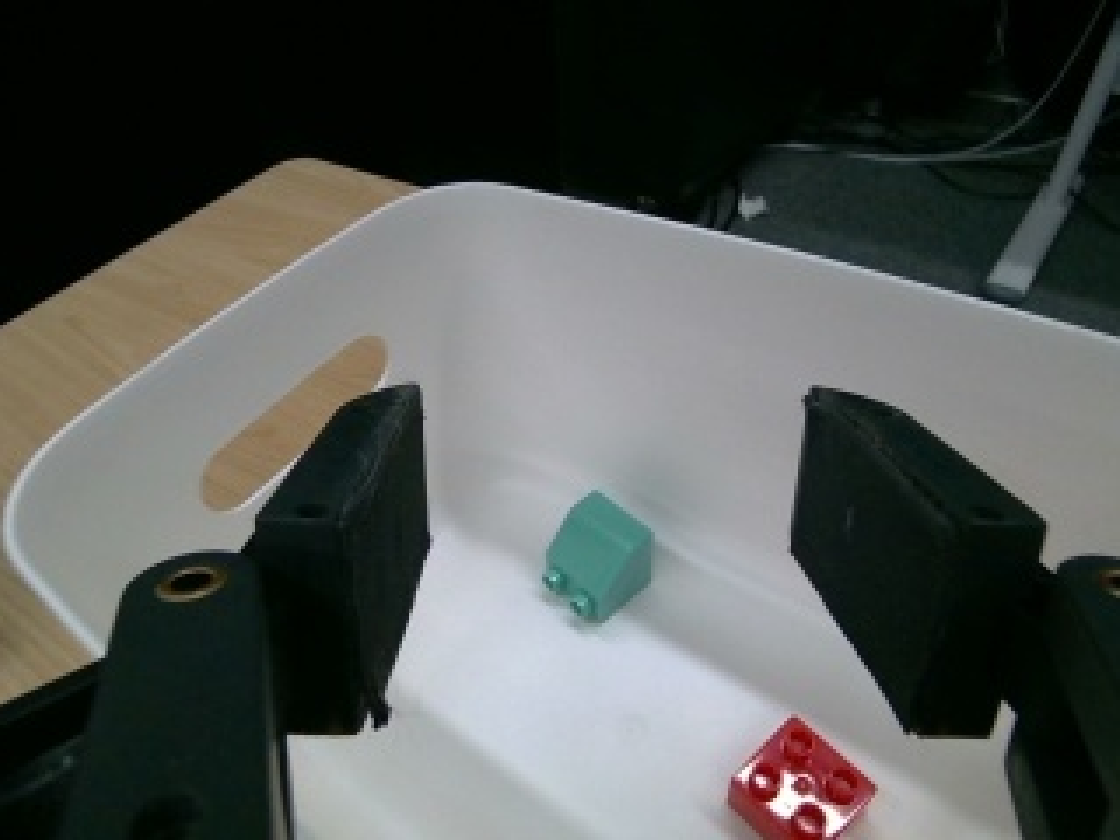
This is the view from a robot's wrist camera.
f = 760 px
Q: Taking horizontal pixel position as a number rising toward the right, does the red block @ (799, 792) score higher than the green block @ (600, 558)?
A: yes
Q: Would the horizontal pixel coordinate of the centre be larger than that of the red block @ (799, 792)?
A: no
